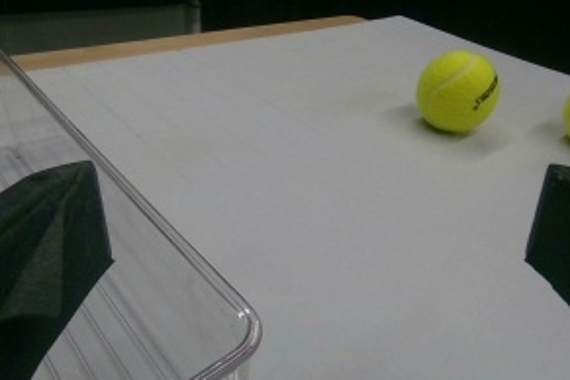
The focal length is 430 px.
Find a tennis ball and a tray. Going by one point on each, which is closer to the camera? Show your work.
Tennis ball: at (457, 89), depth ≈ 33.2 cm
Tray: at (143, 373), depth ≈ 16.5 cm
Depths: 16.5 < 33.2
Answer: tray
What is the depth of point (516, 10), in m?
0.777
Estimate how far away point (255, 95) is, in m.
0.389
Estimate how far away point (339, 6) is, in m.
1.241
